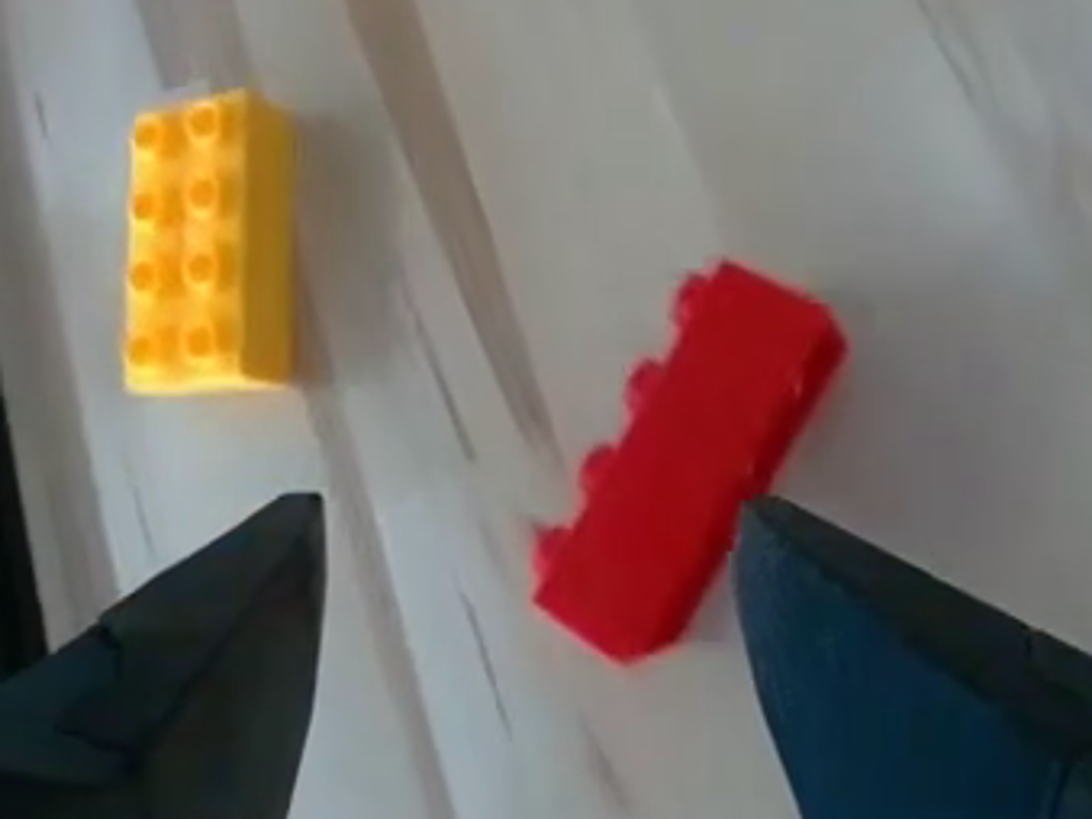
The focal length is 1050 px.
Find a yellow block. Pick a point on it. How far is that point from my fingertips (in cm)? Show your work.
Where the fingertips would meet: pixel (549, 550), depth ≈ 11.0 cm
Yellow block: pixel (207, 240), depth ≈ 22.4 cm
Forward = object depth − fingertip depth = 22.4 − 11.0 = 11.4 cm
Right of the fingertips ≈ -6.2 cm
Down from the fingertips ≈ -4.6 cm
Total distance = √(forward² + right² + down²) = √(11.4² + (-6.2)² + (-4.6)²) = 13.8 cm
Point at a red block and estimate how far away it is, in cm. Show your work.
Position in the image: (690, 453)
Edge pixels: (581, 639), (785, 284)
Apparent size = √((785 − 581)² + (639 − 284)²) = 409 px
Actual size ≈ 6.3 cm
Distance = focal length × actual size ÷ apparent size = 1050 × 6.3 ÷ 409 = 16.2 cm
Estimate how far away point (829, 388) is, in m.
0.182
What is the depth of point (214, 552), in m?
0.088
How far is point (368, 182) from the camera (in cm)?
23.0
